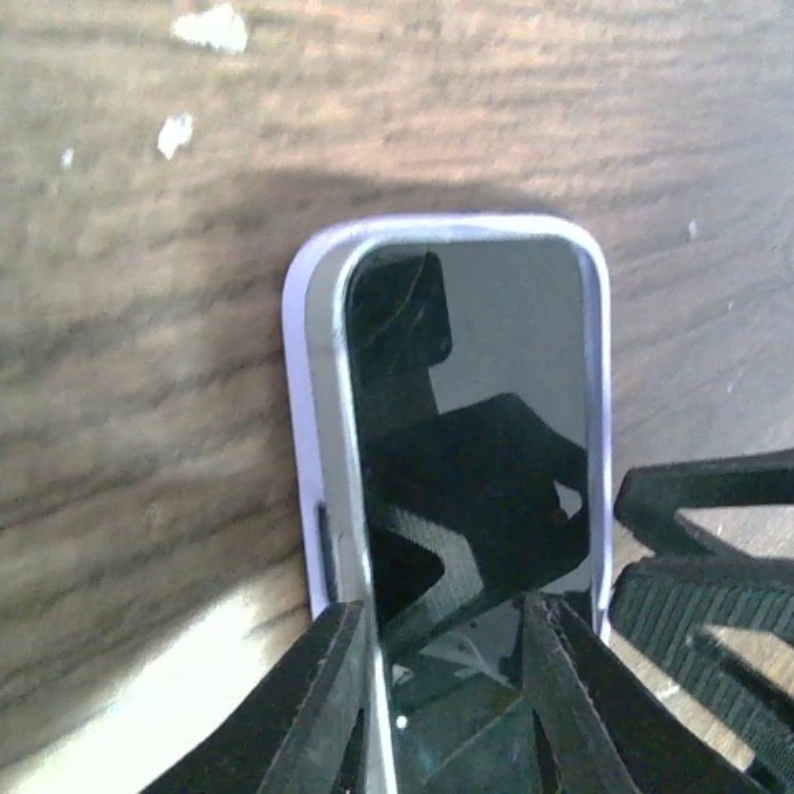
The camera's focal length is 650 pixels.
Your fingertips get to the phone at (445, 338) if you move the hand 0.0 cm to the left, 3.4 cm up and 3.5 cm forward.
